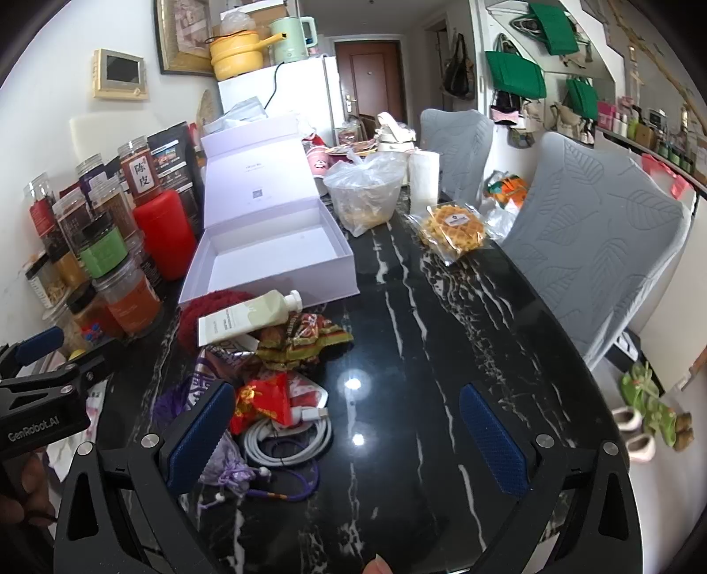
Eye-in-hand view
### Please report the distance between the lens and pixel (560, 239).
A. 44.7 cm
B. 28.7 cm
A

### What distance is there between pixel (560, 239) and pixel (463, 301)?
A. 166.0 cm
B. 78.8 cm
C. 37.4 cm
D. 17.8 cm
C

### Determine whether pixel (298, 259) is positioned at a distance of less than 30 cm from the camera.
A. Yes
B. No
B

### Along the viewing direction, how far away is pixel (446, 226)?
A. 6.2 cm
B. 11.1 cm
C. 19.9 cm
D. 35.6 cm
D

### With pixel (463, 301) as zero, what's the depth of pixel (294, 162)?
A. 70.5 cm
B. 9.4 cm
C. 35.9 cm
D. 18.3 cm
D

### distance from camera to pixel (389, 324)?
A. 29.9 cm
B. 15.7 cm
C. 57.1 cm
A

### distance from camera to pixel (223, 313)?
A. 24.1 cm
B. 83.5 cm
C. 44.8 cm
A

